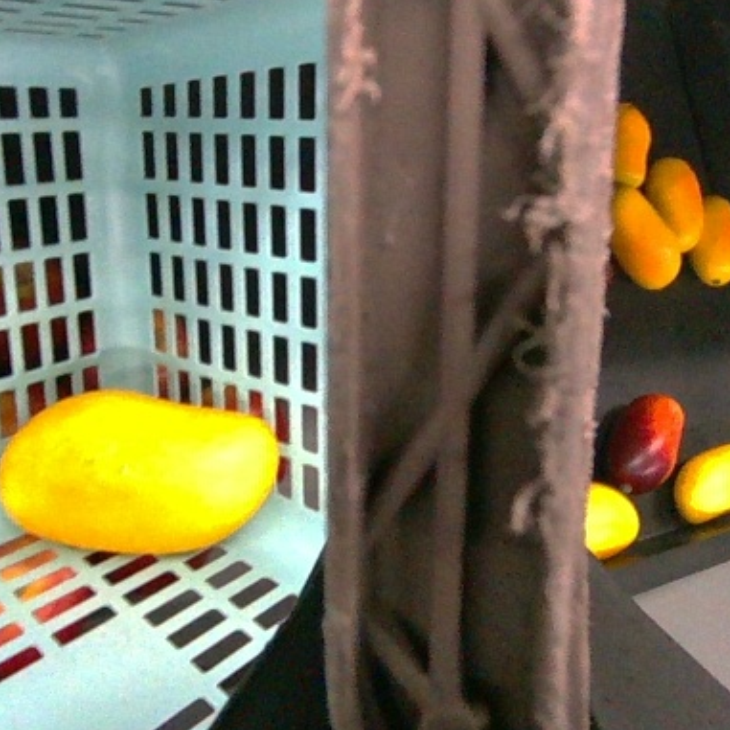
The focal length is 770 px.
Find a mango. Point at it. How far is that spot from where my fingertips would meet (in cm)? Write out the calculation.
Where the fingertips would meet: pixel (427, 429), depth ≈ 10.2 cm
Mango: pixel (136, 474), depth ≈ 29.1 cm
Ahead = object depth - fingertip depth = 29.1 - 10.2 = 18.9 cm
Right of the fingertips ≈ -9.1 cm
Down from the fingertips ≈ 5.1 cm
Straight-line distance = √(ahead² + right² + down²) = √(18.9² + (-9.1)² + 5.1²) = 21.6 cm
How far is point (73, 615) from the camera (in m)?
0.272
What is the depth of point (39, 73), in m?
0.316
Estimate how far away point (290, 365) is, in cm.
30.6
